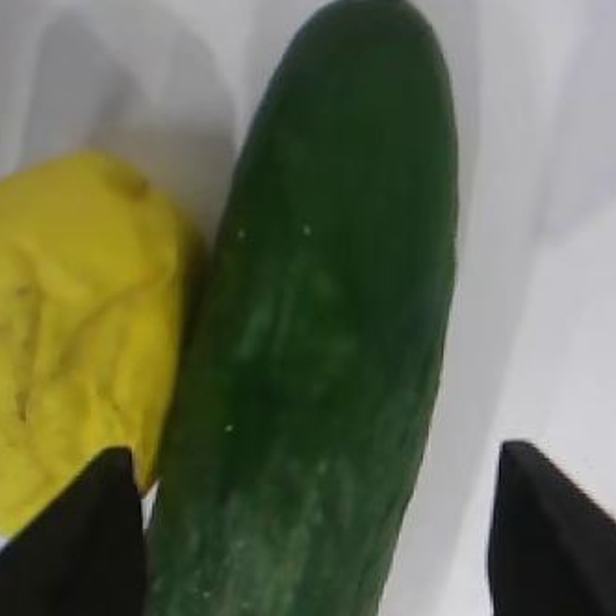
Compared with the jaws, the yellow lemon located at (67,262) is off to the left.
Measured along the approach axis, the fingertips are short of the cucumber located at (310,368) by 3.5 cm.
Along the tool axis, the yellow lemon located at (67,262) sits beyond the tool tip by 5.5 cm.
